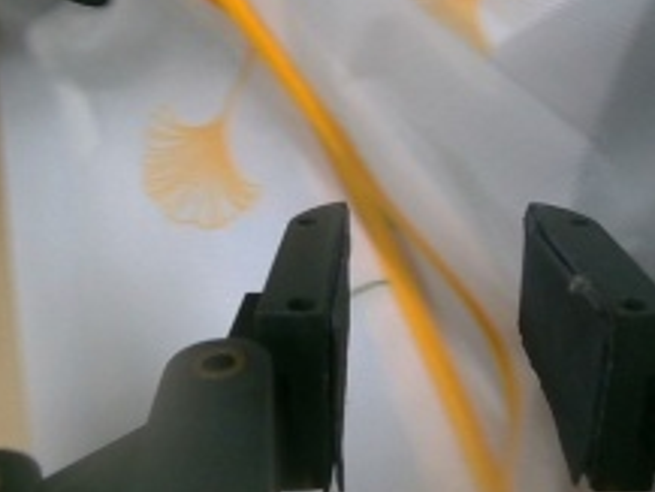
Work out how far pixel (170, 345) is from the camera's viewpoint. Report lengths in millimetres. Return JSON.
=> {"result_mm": 173}
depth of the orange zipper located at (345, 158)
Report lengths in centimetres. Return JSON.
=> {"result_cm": 17.6}
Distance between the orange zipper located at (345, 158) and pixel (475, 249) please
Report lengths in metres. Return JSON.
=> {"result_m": 0.052}
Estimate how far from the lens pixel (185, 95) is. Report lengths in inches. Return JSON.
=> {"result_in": 8.7}
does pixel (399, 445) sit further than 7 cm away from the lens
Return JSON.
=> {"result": true}
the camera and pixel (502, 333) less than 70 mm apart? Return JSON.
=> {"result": false}
